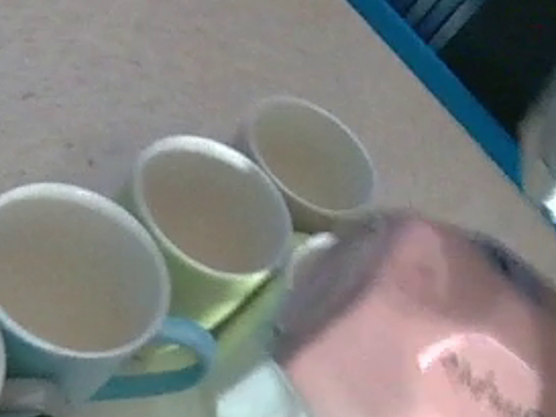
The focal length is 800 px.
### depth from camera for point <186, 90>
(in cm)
roughly 58.9 centimeters

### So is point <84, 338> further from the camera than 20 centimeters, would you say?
yes

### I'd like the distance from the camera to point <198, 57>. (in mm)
roughly 623 millimeters

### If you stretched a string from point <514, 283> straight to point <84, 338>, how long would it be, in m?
roughly 0.181 meters

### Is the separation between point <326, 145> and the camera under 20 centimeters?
no

